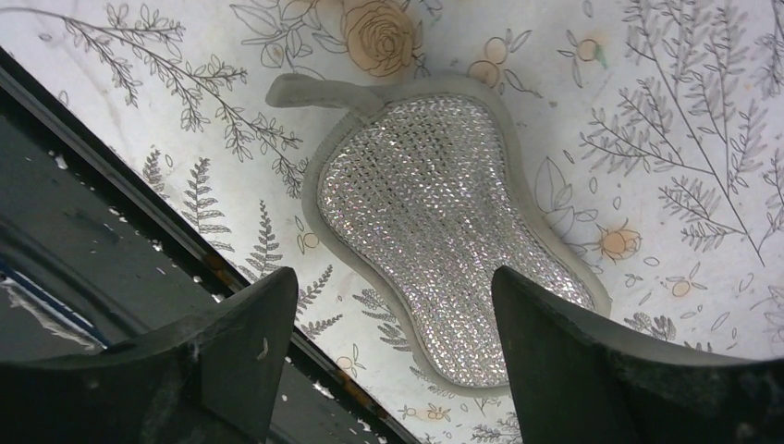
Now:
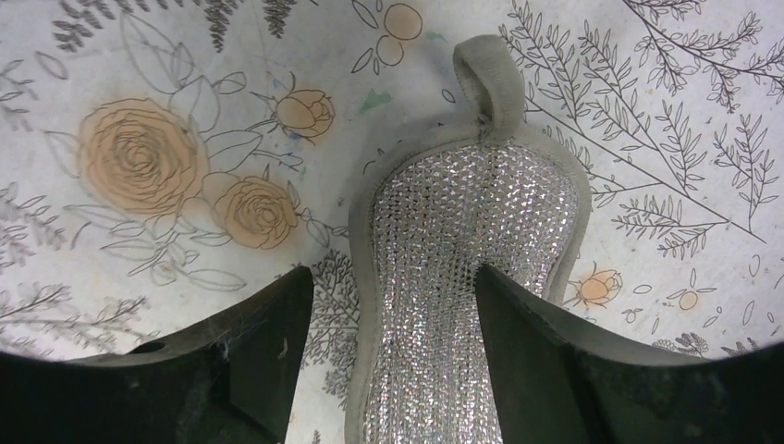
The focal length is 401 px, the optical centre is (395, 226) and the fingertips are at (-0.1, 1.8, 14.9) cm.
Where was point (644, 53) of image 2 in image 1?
[761, 49]
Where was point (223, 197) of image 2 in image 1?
[358, 8]
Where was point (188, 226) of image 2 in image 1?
[315, 21]
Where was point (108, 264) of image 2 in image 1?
[230, 23]
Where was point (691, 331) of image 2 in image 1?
[669, 317]
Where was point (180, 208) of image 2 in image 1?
[317, 1]
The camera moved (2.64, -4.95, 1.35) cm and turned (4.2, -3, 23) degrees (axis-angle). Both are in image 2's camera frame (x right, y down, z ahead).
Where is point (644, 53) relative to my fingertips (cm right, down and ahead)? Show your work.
Match in image 1: (761, 49)
Lens distortion: small
With the camera's turn undone = (761, 49) rotated by (-4.2, 3, -23) degrees = (689, -56)
Parallax in y = -56 − 53 = -109 px
Pixels from centre = -56 − 226 = -282 px
Depth = (focal length × move down − pixels from centre × move ahead) / parallax = (401 × (-4.95) − (-282) × 1.35) / (-109) = (-1984.95 − (-380.7)) / (-109) = -1604.25 / (-109) = 14.7 cm
Right of the camera ≈ 9.3 cm
Down from the camera ≈ -6.5 cm
From the fingertips = (right, down, depth) − fingertips = (9.3, -6.5, 14.7) − (-0.1, 1.8, 14.9) = (9.4, -8.3, -0.2) cm
Is that point where the fingertips would close? no
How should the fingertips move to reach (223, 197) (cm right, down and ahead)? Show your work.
Match in image 1: (358, 8)
Lens distortion: small
With the camera's turn undone = (358, 8) rotated by (-4.2, 3, -23) degrees = (306, 72)
Parallax in y = 72 − 197 = -125 px
Pixels from centre = 72 − 226 = -154 px
Depth = (focal length × move down − pixels from centre × move ahead) / parallax = (401 × (-4.95) − (-154) × 1.35) / (-125) = (-1984.95 − (-207.9)) / (-125) = -1777.05 / (-125) = 14.2 cm
Right of the camera = (x − centre x) × depth / focal length = (223 − 395) × 14.2 / 401 = -6.1 cm
Down from the camera = (y − centre y) × depth / focal length = (197 − 226) × 14.2 / 401 = -1.0 cm
From the fingertips = (right, down, depth) − fingertips = (-6.1, -1.0, 14.2) − (-0.1, 1.8, 14.9) = (-6.0, -2.8, -0.7) cm
Is that point where the fingertips would close? no
